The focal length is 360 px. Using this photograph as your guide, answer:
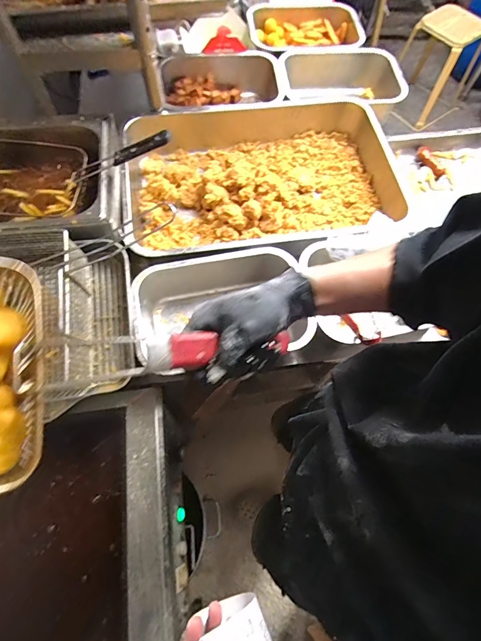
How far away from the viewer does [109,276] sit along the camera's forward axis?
26.64 inches

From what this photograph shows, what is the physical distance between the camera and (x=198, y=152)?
0.930m

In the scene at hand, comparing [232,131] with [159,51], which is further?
[159,51]

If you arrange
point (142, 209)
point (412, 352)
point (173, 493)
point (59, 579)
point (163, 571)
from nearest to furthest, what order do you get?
point (412, 352)
point (163, 571)
point (59, 579)
point (142, 209)
point (173, 493)

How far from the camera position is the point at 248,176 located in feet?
2.709

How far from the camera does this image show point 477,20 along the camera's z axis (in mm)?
2026

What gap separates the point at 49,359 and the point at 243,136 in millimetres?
730

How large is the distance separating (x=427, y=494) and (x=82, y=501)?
59.8cm

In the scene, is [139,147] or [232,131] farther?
[232,131]

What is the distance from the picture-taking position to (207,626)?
0.325m

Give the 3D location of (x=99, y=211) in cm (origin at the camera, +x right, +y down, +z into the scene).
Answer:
(-25.6, -19.9, 65.5)

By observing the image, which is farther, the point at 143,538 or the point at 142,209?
the point at 142,209

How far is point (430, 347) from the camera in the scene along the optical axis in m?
0.448

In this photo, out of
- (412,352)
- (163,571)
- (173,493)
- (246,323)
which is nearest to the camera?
(246,323)

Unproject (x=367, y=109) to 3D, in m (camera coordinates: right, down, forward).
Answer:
(0.315, -0.523, 0.895)

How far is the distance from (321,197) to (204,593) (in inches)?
50.17

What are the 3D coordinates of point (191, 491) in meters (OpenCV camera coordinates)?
(-0.147, 0.518, 1.091)

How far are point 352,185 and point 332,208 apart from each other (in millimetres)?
89

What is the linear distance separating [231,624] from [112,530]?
1.308 ft

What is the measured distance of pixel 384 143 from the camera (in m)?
0.868

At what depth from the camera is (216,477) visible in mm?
1353

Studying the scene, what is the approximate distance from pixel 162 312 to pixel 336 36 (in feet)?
3.598

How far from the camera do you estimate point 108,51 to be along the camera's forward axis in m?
0.741
